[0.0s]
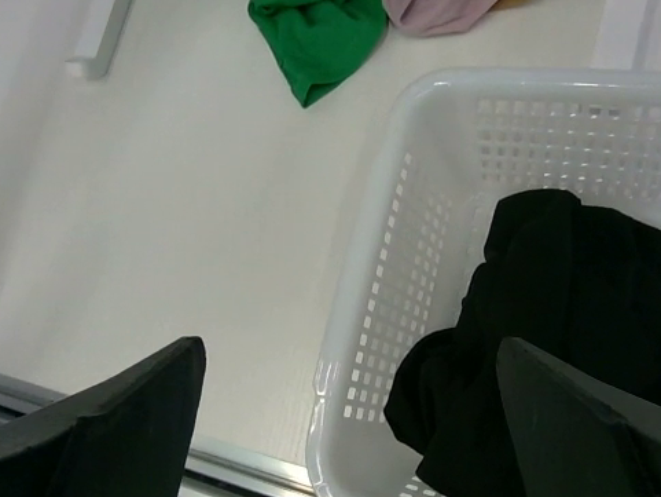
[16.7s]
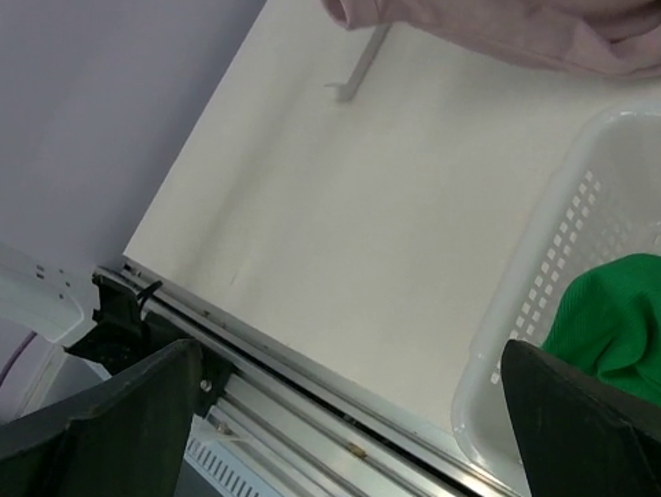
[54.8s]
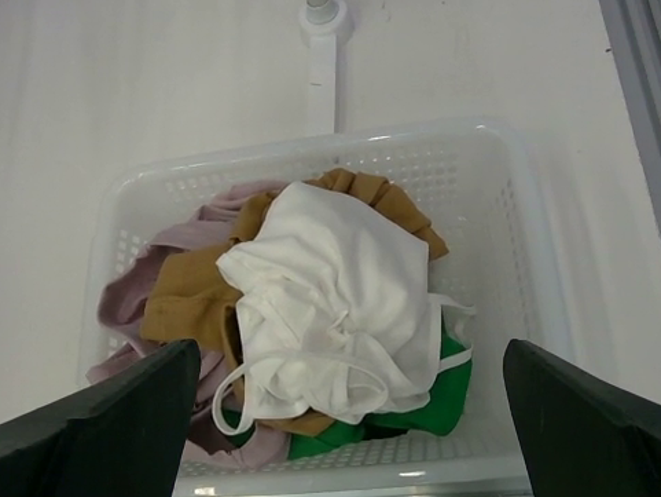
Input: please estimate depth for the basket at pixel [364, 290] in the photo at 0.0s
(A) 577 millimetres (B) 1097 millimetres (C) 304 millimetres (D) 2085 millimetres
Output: (C) 304 millimetres
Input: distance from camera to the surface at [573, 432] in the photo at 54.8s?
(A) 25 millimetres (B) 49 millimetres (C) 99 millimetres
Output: (C) 99 millimetres
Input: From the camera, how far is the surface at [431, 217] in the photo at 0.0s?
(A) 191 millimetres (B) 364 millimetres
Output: (B) 364 millimetres
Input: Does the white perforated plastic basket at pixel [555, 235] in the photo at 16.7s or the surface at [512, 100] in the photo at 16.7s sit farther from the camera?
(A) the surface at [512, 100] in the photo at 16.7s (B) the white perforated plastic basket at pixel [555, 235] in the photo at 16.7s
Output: (A) the surface at [512, 100] in the photo at 16.7s
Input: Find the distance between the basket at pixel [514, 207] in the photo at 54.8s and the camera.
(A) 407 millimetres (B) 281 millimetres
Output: (A) 407 millimetres
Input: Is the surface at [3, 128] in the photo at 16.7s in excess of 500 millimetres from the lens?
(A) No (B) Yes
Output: (B) Yes
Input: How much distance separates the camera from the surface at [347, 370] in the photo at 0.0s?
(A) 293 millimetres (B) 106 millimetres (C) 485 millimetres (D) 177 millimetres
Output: (A) 293 millimetres
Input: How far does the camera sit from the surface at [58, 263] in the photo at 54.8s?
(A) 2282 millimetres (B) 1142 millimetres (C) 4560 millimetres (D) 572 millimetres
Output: (D) 572 millimetres
